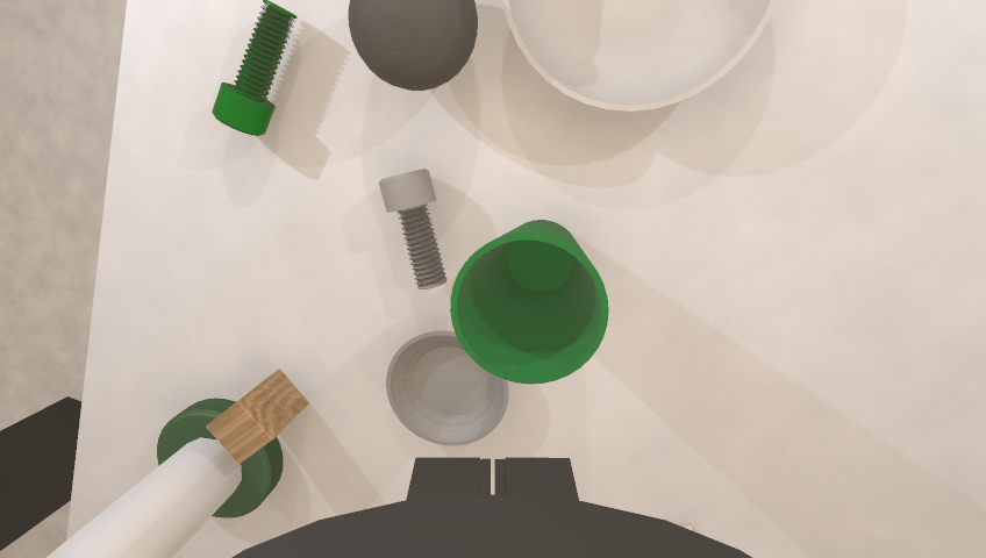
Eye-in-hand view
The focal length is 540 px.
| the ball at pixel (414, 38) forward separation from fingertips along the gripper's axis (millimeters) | 188 |
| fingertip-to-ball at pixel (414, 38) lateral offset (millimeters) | left 37 |
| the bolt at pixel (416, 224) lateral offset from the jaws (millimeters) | left 45 |
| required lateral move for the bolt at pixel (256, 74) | left |
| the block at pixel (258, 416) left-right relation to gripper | left |
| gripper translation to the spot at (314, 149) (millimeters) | left 113, then up 49, then forward 260 |
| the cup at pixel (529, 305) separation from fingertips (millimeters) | 214 |
